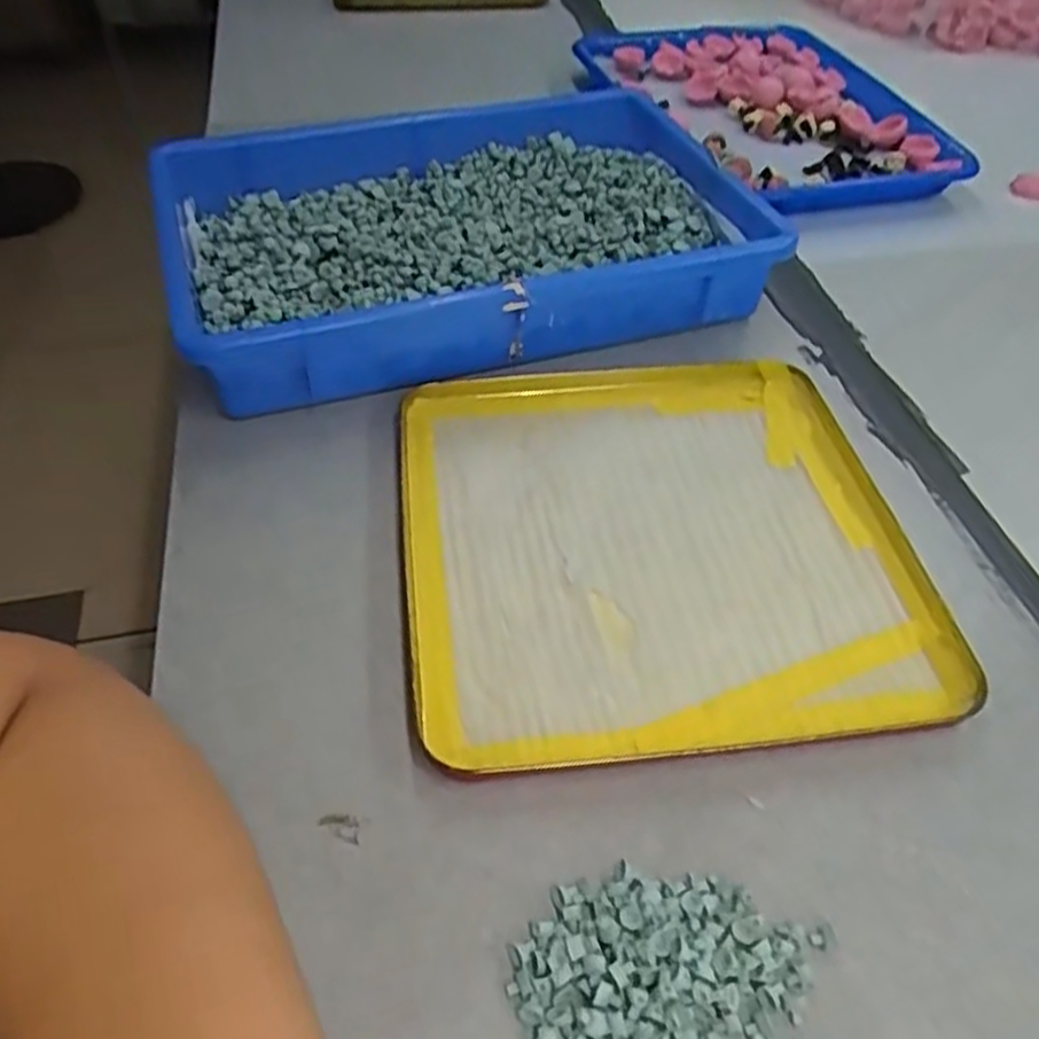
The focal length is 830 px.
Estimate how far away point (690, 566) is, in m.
0.40
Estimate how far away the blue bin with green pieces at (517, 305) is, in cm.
56.1
